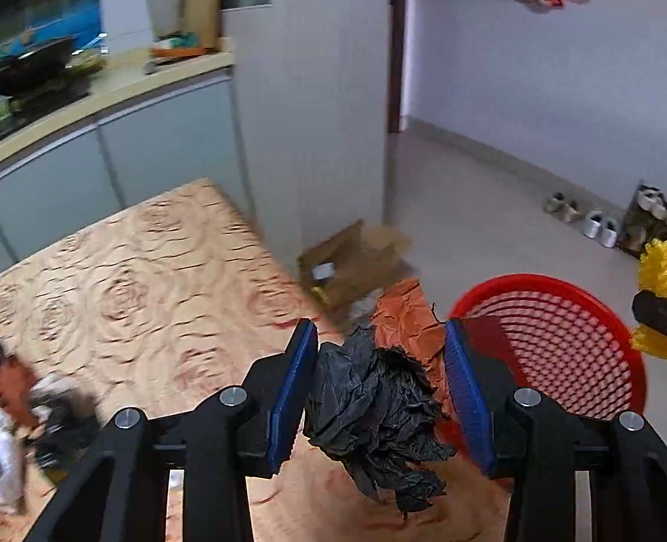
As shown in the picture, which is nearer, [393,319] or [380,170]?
[393,319]

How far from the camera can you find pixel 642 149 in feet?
3.722

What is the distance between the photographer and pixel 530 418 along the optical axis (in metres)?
0.066

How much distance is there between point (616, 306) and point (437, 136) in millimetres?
1499

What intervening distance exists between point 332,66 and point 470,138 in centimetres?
148.7

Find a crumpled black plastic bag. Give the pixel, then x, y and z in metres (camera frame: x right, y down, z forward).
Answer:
(377, 415), at (0.013, 0.046, 0.108)

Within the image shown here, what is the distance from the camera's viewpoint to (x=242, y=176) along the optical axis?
3.465 ft

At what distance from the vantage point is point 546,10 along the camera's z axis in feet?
3.757

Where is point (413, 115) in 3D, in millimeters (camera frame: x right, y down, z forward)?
(506, -1015, 2169)

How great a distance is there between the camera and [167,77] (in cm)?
73.9

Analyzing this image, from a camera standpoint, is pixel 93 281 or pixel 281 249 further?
pixel 281 249

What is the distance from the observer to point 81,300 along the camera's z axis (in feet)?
1.084

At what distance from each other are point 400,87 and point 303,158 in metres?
1.575

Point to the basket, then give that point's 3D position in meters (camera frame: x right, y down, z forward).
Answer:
(560, 350), at (0.254, 0.096, 0.348)

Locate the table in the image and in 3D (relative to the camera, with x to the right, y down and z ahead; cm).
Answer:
(142, 297), at (-19.5, 3.0, 33.3)

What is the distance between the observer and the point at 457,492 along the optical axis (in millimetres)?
192

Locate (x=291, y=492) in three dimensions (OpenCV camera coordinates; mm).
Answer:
(-31, 143, 202)

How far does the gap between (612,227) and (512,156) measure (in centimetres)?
70.7

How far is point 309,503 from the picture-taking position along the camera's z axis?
0.644ft
